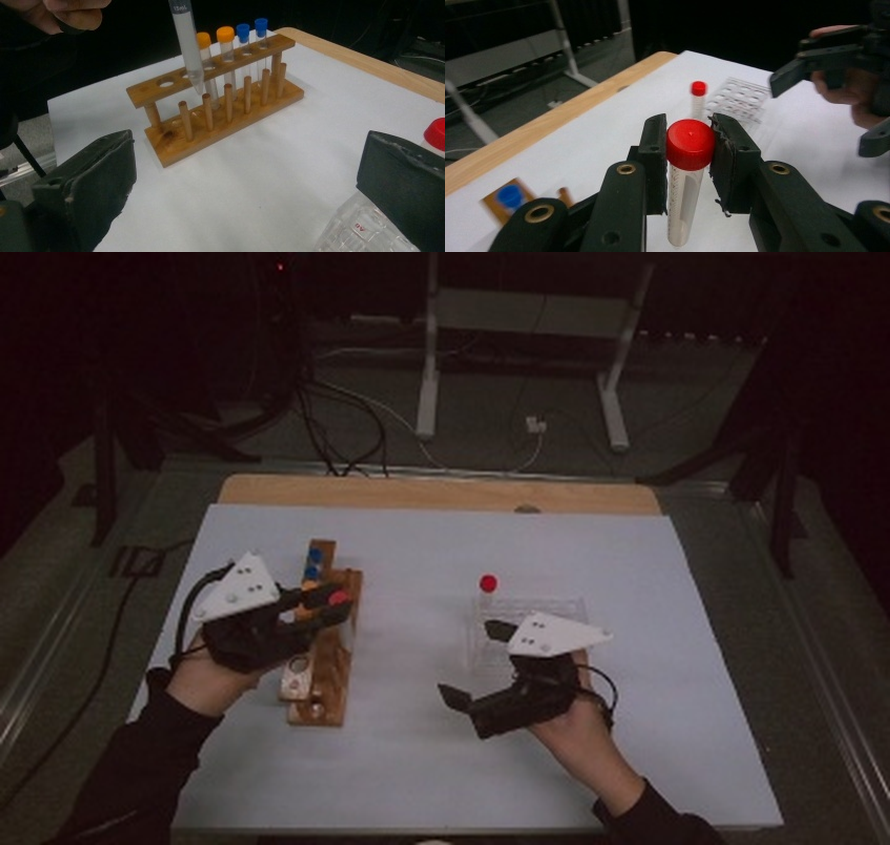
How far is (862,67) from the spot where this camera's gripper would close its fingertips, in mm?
202

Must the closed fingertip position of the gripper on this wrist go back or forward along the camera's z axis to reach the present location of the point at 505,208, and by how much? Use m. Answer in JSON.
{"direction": "forward", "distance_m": 0.069}

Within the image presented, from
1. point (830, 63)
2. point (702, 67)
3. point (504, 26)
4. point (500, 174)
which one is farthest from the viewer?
point (504, 26)

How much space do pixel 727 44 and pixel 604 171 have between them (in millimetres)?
985

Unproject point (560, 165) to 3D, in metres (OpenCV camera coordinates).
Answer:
(-0.172, 0.062, 0.363)

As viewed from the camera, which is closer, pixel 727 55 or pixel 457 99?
pixel 727 55

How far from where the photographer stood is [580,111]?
505 mm

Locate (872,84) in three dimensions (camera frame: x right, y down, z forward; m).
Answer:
(0.206, -0.042, 0.227)

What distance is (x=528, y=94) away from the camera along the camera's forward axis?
5.602 ft

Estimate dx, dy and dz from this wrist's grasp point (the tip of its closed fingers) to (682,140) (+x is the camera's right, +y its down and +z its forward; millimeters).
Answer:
(-3, -2, -21)

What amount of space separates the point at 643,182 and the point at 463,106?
177.2cm

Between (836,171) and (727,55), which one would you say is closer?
(836,171)

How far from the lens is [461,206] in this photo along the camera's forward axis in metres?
0.310

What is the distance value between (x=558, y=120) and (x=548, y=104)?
4.128ft

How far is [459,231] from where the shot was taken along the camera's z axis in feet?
0.929

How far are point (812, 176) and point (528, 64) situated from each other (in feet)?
7.534

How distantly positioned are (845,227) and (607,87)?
1.892 feet

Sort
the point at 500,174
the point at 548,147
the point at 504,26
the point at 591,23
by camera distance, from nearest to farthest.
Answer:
the point at 500,174
the point at 548,147
the point at 504,26
the point at 591,23

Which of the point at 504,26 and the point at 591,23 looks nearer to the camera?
the point at 504,26

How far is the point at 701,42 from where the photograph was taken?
4.113 feet

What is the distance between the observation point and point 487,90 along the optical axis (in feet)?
5.604

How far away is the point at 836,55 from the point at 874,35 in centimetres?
3.2

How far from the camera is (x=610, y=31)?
8.339 feet

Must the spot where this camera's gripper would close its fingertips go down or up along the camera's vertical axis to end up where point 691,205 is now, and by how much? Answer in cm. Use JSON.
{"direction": "down", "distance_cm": 3.5}

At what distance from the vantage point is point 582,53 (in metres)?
2.281

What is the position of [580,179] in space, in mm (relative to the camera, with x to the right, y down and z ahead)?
(-131, 79, 340)

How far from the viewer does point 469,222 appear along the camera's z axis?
0.960ft
